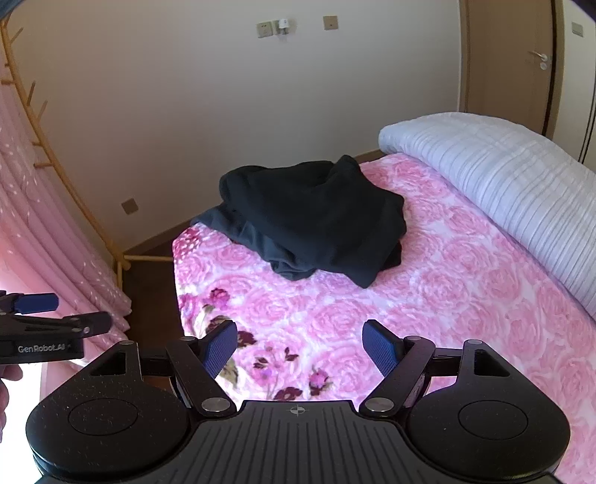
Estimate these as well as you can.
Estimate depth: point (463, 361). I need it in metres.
approx. 0.072 m

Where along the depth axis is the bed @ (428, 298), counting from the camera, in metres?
approx. 0.531 m

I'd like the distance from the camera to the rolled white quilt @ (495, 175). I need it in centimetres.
approx. 62.1 cm

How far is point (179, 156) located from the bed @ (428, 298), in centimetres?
approx. 139.0 cm

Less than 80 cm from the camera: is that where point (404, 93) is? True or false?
false

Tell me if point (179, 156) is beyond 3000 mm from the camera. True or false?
false

